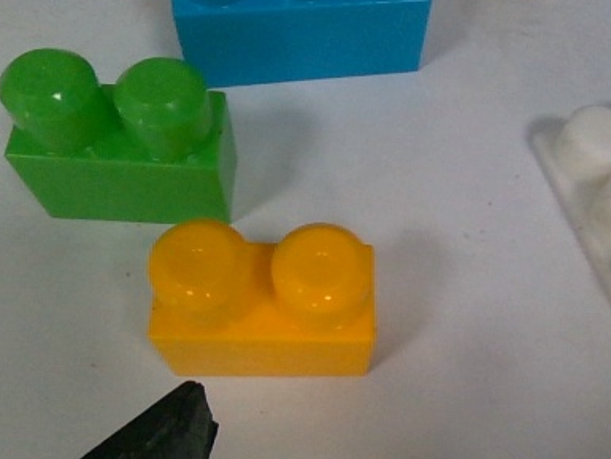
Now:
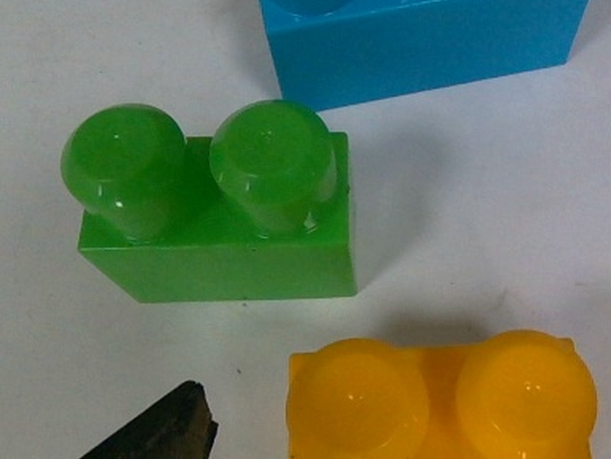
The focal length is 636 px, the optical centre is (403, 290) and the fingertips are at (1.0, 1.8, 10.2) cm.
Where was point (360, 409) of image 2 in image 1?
[199, 259]
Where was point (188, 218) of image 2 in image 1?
[95, 140]
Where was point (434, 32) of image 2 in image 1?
[307, 31]
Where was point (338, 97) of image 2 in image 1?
[231, 77]
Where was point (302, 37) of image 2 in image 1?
[202, 23]
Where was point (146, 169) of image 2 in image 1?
[64, 92]
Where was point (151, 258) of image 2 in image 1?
[63, 169]
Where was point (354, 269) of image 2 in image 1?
[229, 203]
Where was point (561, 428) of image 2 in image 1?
[339, 281]
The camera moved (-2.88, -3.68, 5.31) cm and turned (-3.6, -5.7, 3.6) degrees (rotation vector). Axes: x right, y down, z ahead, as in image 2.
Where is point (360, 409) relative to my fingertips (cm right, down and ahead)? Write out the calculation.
Match in image 1: (199, 259)
Lens distortion: small
With the camera's turn undone = (199, 259) rotated by (3.6, 5.7, -3.6) degrees = (263, 231)
Parallax in y = 231 - 409 = -178 px
Pixels from centre = 231 - 290 = -59 px
Depth = (focal length * move down - pixels from centre * move ahead) / parallax = (636 * (-3.68) - (-59) * 5.31) / (-178) = (-2340.48 - (-313.29)) / (-178) = -2027.19 / (-178) = 11.4 cm
Right of the camera = (x - centre x) * depth / focal length = (360 - 403) * 11.4 / 636 = -0.8 cm
Down from the camera = (y - centre y) * depth / focal length = (409 - 290) * 11.4 / 636 = 2.1 cm
Offset = (right, down, depth) - fingertips = (-0.8, 2.1, 11.4) - (1.0, 1.8, 10.2) = (-1.8, 0.3, 1.2) cm
Between the fingers? maybe
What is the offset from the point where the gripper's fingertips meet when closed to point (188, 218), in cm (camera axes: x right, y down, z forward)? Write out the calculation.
Match in image 1: (95, 140)
Lens distortion: small
With the camera's turn undone = (95, 140) rotated by (3.6, 5.7, -3.6) degrees = (156, 122)
Parallax in y = 122 - 218 = -96 px
Pixels from centre = 122 - 290 = -168 px
Depth = (focal length * move down - pixels from centre * move ahead) / parallax = (636 * (-3.68) - (-168) * 5.31) / (-96) = (-2340.48 - (-892.08)) / (-96) = -1448.4 / (-96) = 15.1 cm
Right of the camera = (x - centre x) * depth / focal length = (188 - 403) * 15.1 / 636 = -5.1 cm
Down from the camera = (y - centre y) * depth / focal length = (218 - 290) * 15.1 / 636 = -1.7 cm
Offset = (right, down, depth) - fingertips = (-5.1, -1.7, 15.1) - (1.0, 1.8, 10.2) = (-6.1, -3.5, 4.9) cm
Between the fingers? no
